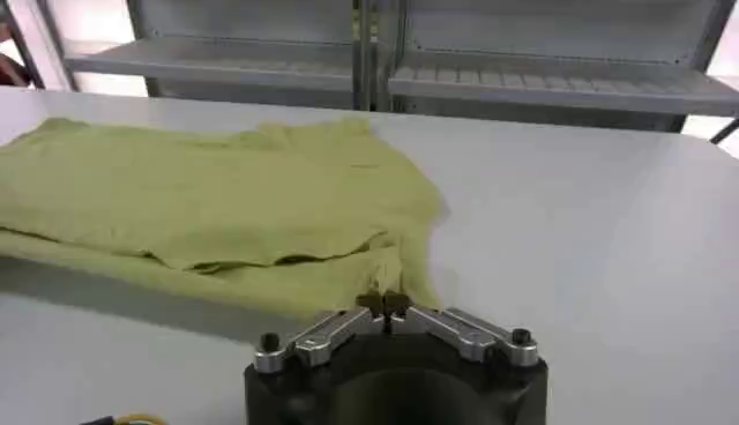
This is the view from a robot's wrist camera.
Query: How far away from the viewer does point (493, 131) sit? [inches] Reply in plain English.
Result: I'd say 21.2 inches.
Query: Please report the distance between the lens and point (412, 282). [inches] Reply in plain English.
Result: Maybe 10.7 inches.
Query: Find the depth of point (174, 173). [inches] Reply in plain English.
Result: 16.3 inches or so.
